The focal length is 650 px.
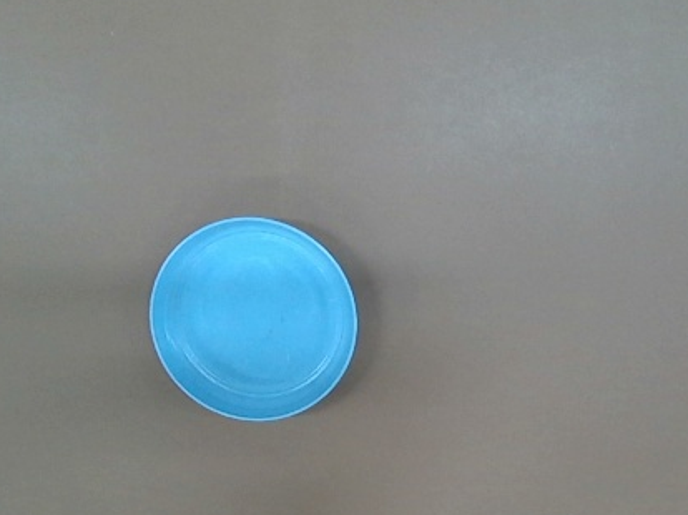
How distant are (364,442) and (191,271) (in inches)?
9.47

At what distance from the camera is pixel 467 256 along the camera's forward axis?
1.992ft

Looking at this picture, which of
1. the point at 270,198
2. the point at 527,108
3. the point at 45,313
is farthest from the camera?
the point at 45,313

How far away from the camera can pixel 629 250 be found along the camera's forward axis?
1.929ft

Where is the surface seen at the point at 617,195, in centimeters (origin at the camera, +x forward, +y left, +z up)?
(58.3, -25.4, 5.8)

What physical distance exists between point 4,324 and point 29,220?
4.39 inches

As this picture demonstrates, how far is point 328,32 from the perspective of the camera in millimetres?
598

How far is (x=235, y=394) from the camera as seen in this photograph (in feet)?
2.10

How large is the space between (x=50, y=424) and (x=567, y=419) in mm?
529

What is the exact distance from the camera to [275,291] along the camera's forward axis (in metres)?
0.63

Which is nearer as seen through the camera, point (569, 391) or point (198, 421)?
point (569, 391)

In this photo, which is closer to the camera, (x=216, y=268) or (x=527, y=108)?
(x=527, y=108)

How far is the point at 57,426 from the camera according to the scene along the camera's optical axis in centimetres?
67.9

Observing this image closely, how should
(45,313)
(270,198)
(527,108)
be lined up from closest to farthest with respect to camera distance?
(527,108)
(270,198)
(45,313)

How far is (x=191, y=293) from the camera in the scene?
2.086 feet

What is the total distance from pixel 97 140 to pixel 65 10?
0.12 metres

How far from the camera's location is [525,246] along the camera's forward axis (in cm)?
59.9

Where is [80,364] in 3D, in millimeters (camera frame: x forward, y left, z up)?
(667, 266, -110)

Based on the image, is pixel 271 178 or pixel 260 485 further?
pixel 260 485

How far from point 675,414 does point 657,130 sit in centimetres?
27.6

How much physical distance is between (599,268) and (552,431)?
6.64 inches

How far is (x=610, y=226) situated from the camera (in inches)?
23.12

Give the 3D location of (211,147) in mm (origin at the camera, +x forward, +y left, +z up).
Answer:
(624, 123, 103)
